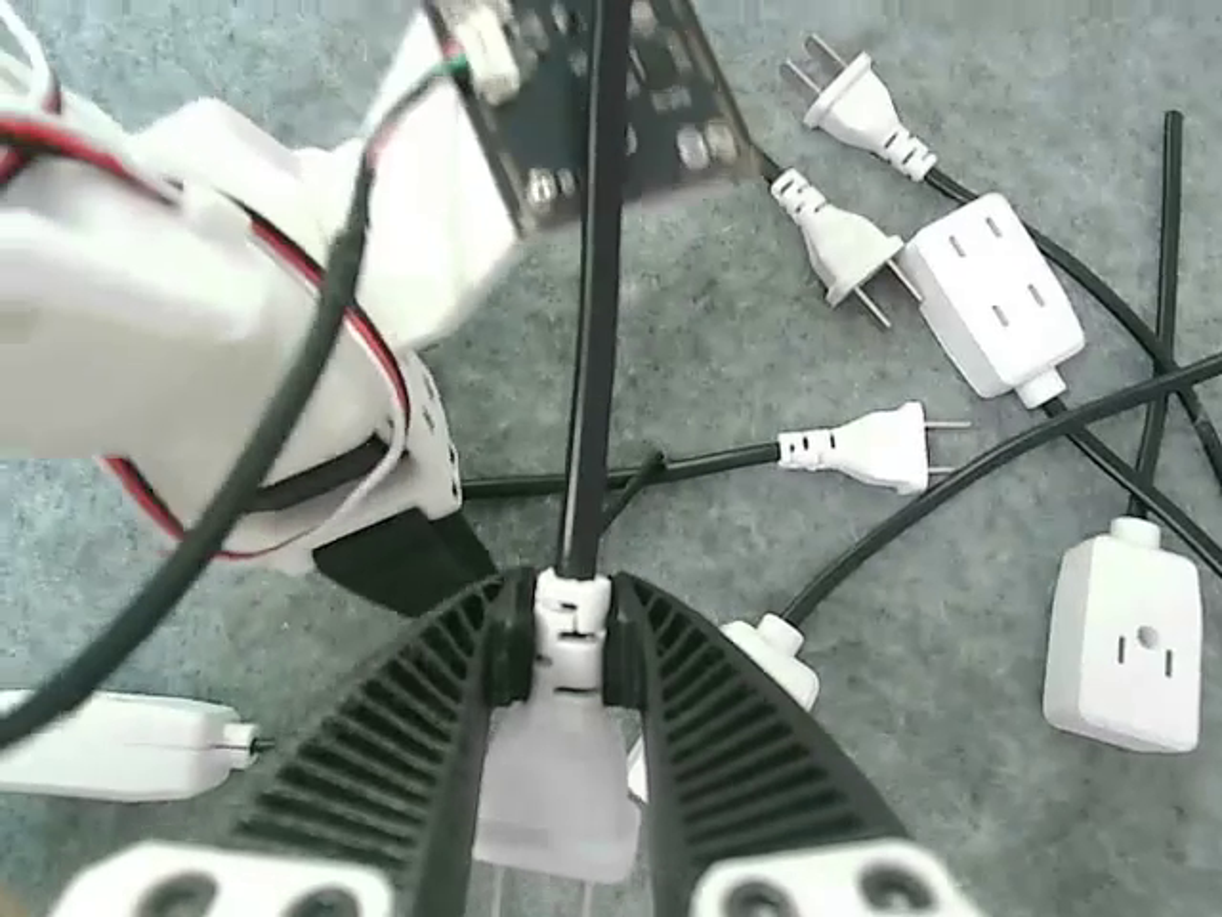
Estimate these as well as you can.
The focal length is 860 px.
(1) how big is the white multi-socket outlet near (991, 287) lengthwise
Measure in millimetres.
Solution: 58
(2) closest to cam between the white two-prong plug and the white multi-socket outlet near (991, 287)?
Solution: white two-prong plug
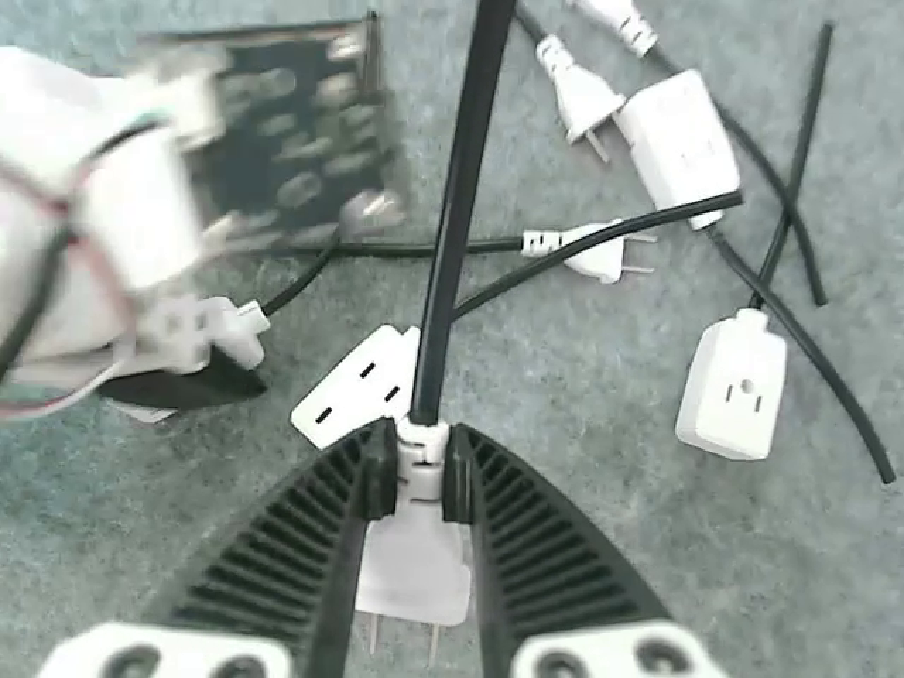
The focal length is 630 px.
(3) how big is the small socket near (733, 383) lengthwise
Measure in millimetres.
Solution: 59
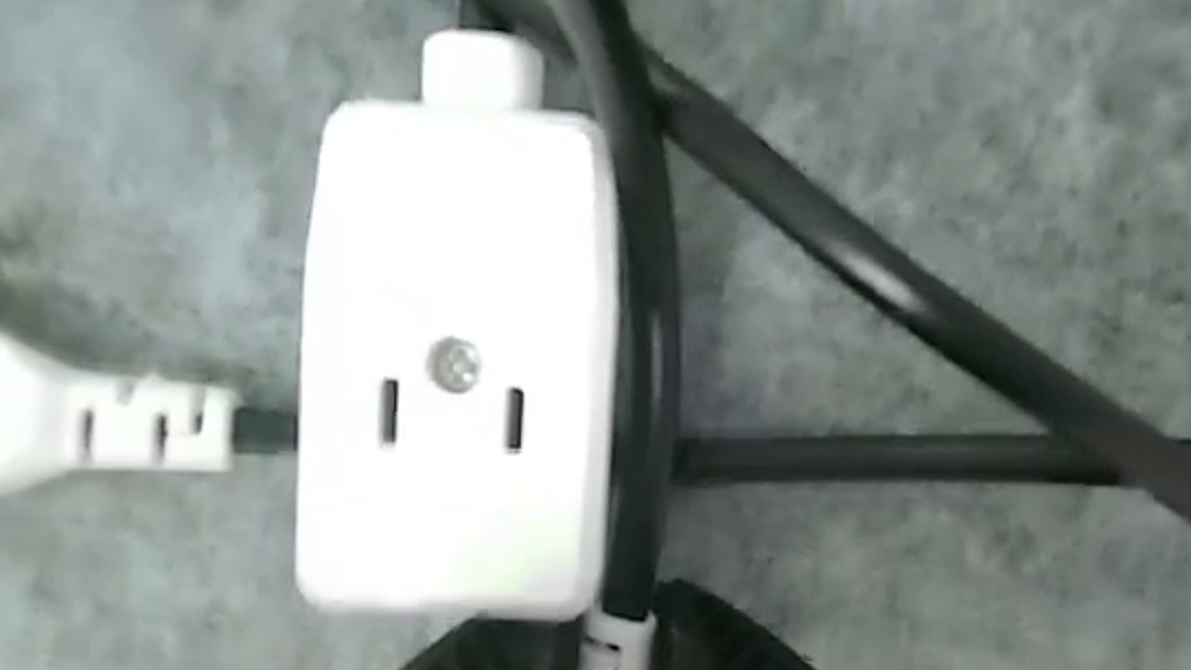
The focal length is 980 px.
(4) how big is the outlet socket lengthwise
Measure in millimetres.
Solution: 49
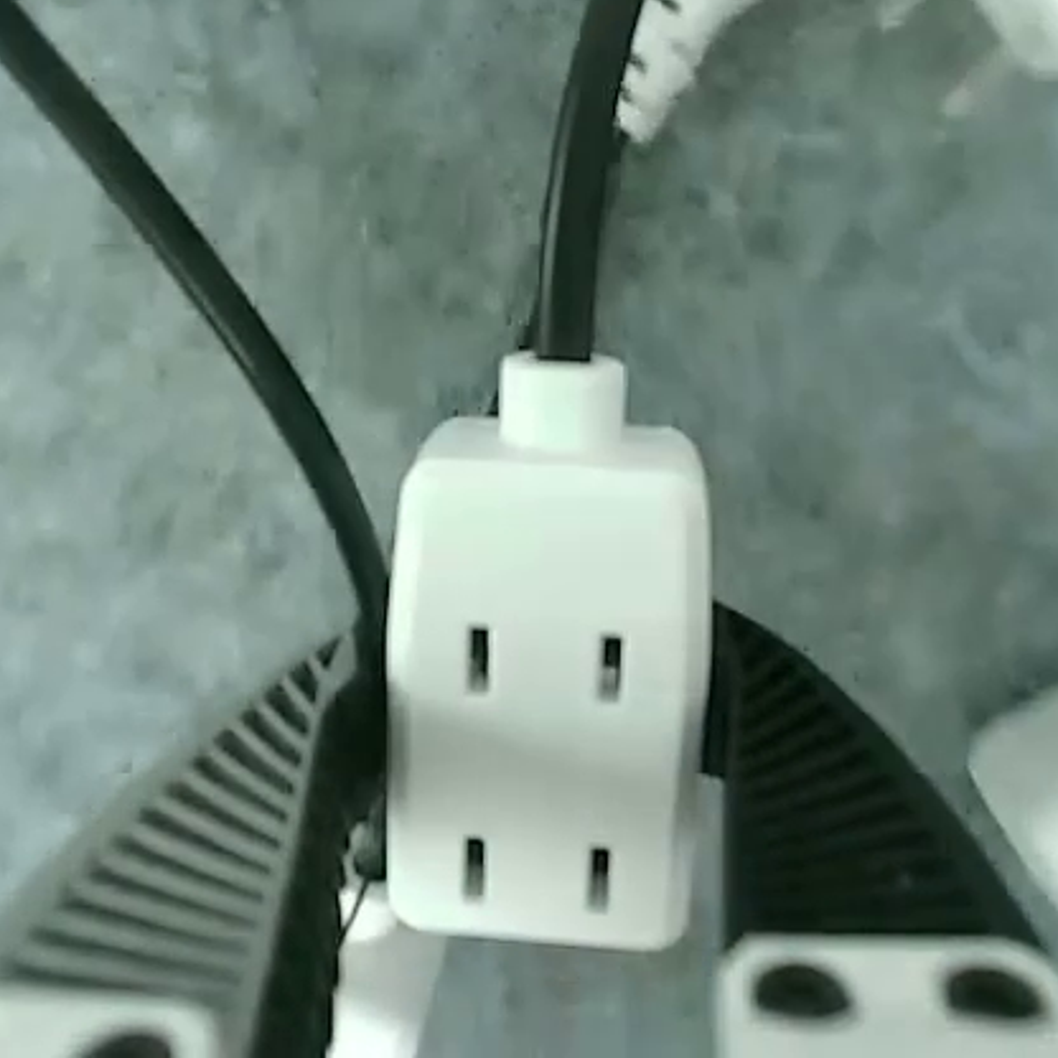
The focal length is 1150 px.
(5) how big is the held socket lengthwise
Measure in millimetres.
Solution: 56
